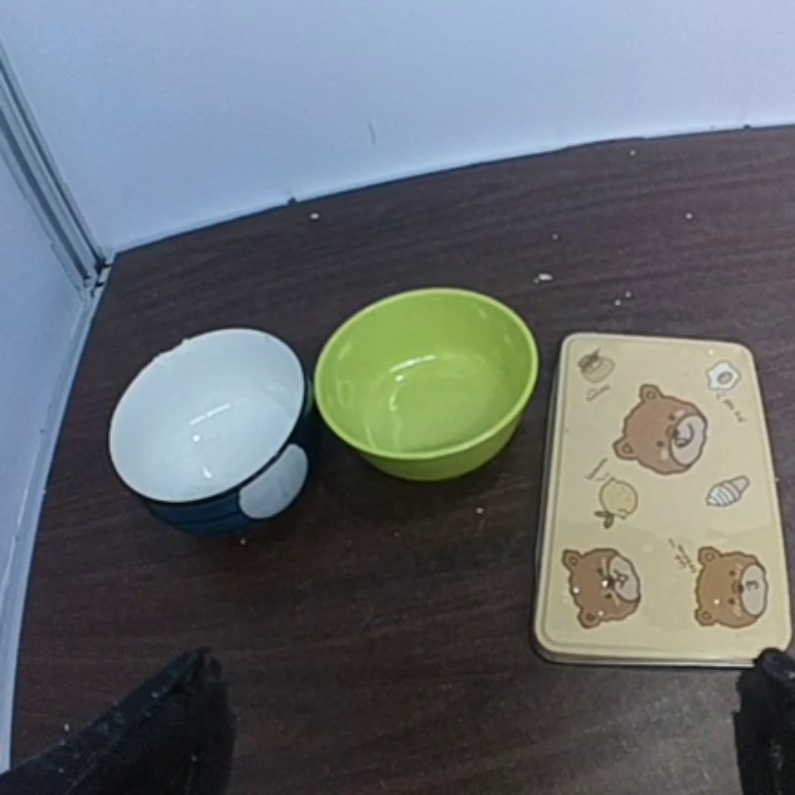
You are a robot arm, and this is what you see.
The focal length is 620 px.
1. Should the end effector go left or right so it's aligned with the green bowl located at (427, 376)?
Left.
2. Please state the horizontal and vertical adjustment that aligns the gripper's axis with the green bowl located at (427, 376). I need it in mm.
33 millimeters left / 61 millimeters down.
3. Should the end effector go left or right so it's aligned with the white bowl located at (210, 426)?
Left.
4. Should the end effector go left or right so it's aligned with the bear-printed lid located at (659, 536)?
Right.
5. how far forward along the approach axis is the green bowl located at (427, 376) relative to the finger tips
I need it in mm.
258 millimeters.
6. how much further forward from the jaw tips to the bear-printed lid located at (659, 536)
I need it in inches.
6.2 inches.
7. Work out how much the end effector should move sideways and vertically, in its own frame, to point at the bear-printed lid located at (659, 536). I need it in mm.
82 millimeters right / 97 millimeters down.
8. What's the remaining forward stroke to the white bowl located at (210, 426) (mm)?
221 millimeters.
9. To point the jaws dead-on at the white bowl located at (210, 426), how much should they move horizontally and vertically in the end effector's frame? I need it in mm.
155 millimeters left / 75 millimeters down.
